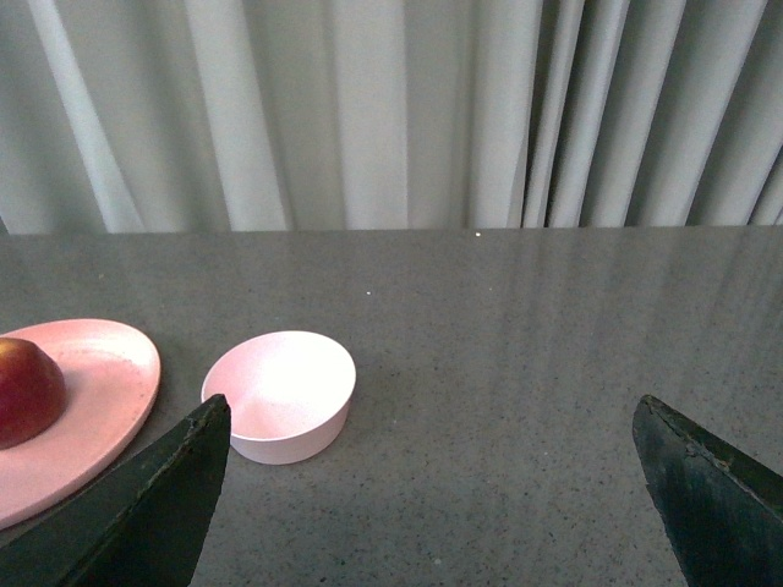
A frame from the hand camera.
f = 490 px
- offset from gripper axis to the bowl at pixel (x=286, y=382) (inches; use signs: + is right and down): [-4.2, 8.7]
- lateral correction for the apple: left
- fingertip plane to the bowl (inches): 10.8
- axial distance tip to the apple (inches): 8.6
